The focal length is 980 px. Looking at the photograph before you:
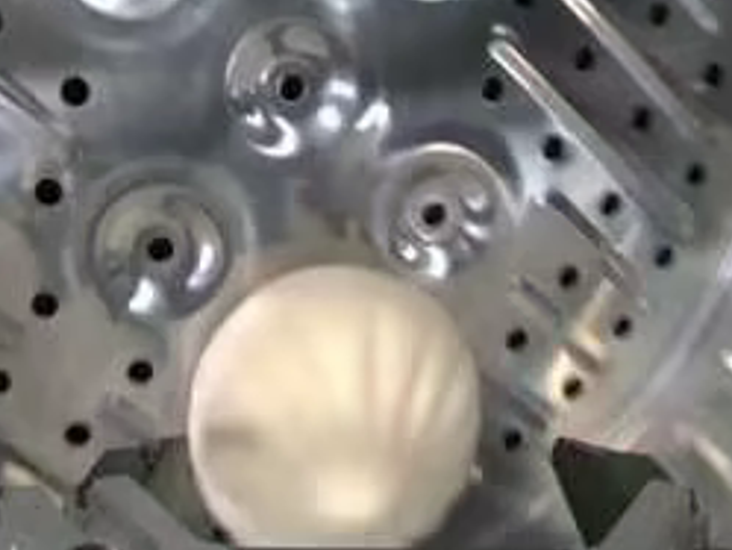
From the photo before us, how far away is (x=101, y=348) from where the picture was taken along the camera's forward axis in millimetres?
251

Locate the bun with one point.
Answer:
[333, 416]

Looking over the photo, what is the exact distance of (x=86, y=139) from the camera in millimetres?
237

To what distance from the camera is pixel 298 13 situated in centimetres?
24.3

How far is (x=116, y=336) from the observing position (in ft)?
0.824

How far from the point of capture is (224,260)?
25.5cm

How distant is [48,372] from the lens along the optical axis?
0.249 metres

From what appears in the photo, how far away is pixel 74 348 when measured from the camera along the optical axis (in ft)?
0.817
